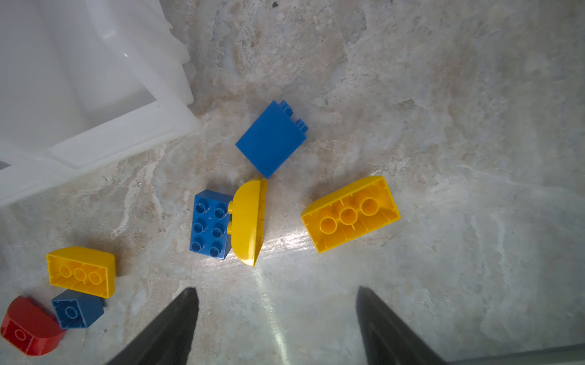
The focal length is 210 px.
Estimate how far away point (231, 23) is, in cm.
15.6
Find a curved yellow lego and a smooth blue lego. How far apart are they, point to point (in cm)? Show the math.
Curved yellow lego: at (246, 207), depth ≈ 15.1 cm
Smooth blue lego: at (275, 136), depth ≈ 13.7 cm
Gap in the image plane ≈ 5.1 cm
Depth gap = 15.1 - 13.7 = 1.4 cm
Distance = √(gap in the image plane² + depth gap²) = √(5.1² + 1.4²) = 5.3 cm
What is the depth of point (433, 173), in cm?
15.9
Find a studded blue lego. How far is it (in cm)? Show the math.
Position in the image: (78, 307)
Edge pixels: (77, 291), (79, 328)
Size in the image = √((79 - 77)² + (328 - 291)²) = 37 px
Physical size ≈ 3.7 cm
Depth = focal length × physical size / size in the image = 210 × 3.7 / 37 = 21.0 cm
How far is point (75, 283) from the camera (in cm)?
19.9
